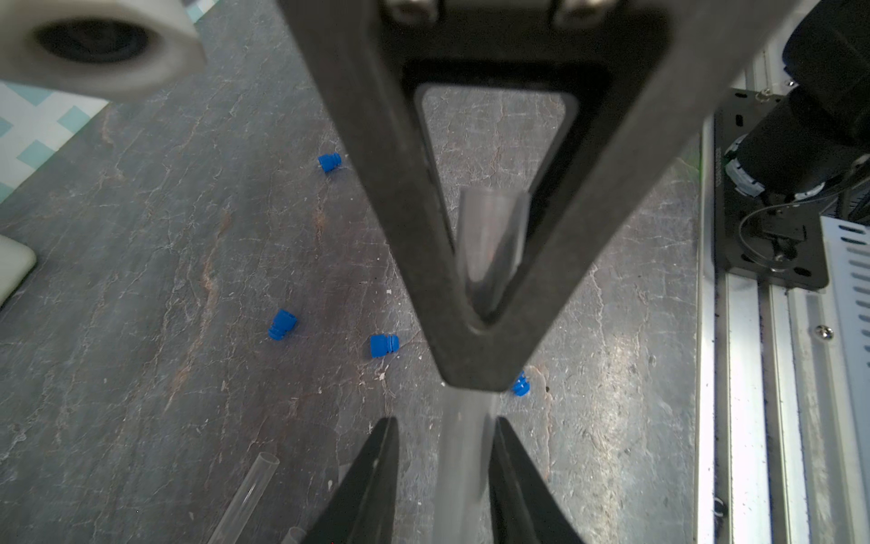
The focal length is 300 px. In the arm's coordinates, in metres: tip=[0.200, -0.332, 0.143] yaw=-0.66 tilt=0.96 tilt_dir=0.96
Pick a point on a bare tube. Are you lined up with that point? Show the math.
Bare tube: at (255, 482)
Spot straight below the gripper: (440, 435)
Gap right in the picture ~ -0.138 m
Gap up in the picture ~ -0.026 m
Picture right, in the arm's axes = (cos(yaw), sin(yaw)) = (cos(-0.66), sin(-0.66)) = (0.790, -0.613)
Picture up, in the arm's axes = (-sin(yaw), cos(yaw)) = (0.613, 0.790)
Move = gap right * picture right + gap up * picture up = -0.138 * (0.790, -0.613) + (-0.026) * (0.613, 0.790) = (-0.125, 0.064) m
Target = tip + move = (0.200, -0.332) + (-0.125, 0.064) = (0.075, -0.268) m
Length of the move = sqrt((-0.125)**2 + 0.064**2) = 0.140 m
Lined up (within 0.02 m)? 0.140 >= 0.02, so no
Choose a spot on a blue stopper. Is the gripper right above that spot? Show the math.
Blue stopper: at (285, 320)
Spot straight below the gripper: (440, 435)
Gap right in the picture ~ -0.134 m
Gap up in the picture ~ 0.078 m
Picture right, in the arm's axes = (cos(yaw), sin(yaw)) = (cos(-0.66), sin(-0.66)) = (0.790, -0.613)
Picture up, in the arm's axes = (-sin(yaw), cos(yaw)) = (0.613, 0.790)
Move = gap right * picture right + gap up * picture up = -0.134 * (0.790, -0.613) + 0.078 * (0.613, 0.790) = (-0.058, 0.144) m
Target = tip + move = (0.200, -0.332) + (-0.058, 0.144) = (0.142, -0.188) m
Length of the move = sqrt((-0.058)**2 + 0.144**2) = 0.155 m
Lined up (within 0.02 m)? 0.155 >= 0.02, so no
